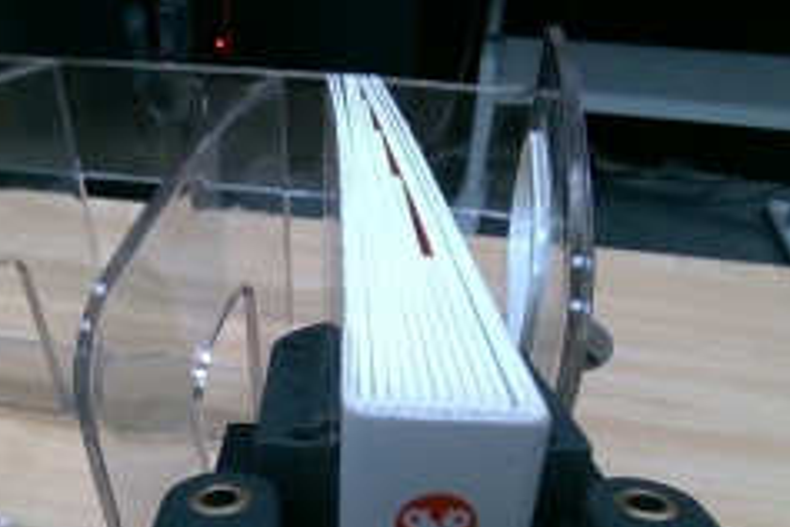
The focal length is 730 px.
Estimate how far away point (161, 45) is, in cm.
163.3
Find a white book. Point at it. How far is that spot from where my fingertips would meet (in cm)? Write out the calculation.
Where the fingertips would meet: at (389, 408), depth ≈ 11.2 cm
White book: at (441, 381), depth ≈ 6.9 cm
Ahead = object depth - fingertip depth = 6.9 - 11.2 = -4.3 cm
Right of the fingertips ≈ 0.2 cm
Down from the fingertips ≈ -0.5 cm
Total distance = √(ahead² + right² + down²) = √((-4.3)² + 0.2² + (-0.5)²) = 4.3 cm
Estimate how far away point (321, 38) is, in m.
1.466
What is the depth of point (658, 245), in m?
1.654
